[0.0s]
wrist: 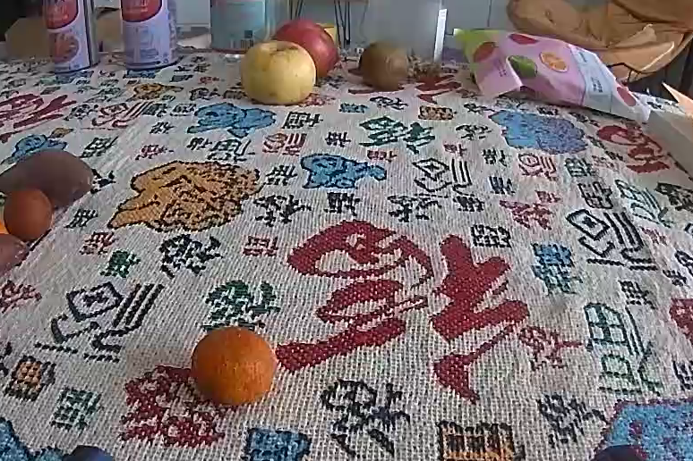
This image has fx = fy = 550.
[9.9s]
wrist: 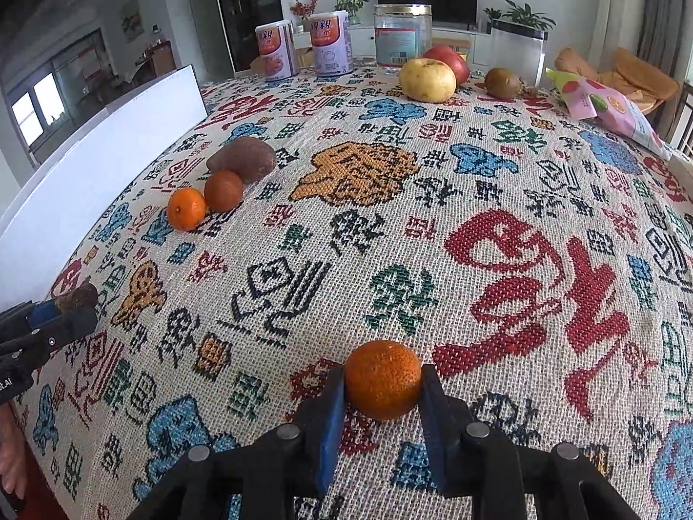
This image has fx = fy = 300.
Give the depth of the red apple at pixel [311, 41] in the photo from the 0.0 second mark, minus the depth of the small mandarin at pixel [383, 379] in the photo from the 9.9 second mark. 38.3cm
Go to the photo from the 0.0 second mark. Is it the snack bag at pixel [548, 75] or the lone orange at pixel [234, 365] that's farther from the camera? the snack bag
